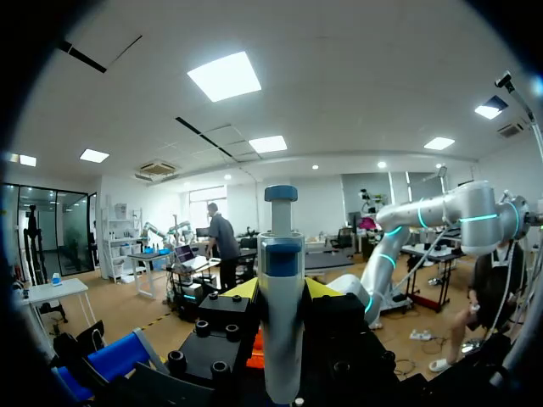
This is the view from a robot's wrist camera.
### Check whether the distance from the camera to the pipette located at [280, 288] exceeds 0.06 meters. Yes or no?
yes

### What distance separates the point at [188, 258] from the camera in meters?
2.13 meters

### I want to know how far the point at [254, 154] is from the camera. Answer in meters.
3.63 meters

### Is the point at [160, 94] or is the point at [325, 175] the farther one from the camera?
the point at [325, 175]

### What's the depth to the point at [320, 227] in meters?
5.16 meters

### From where the camera sits, does the point at [348, 79] lie nearer than the point at [141, 138]? Yes or no?
yes

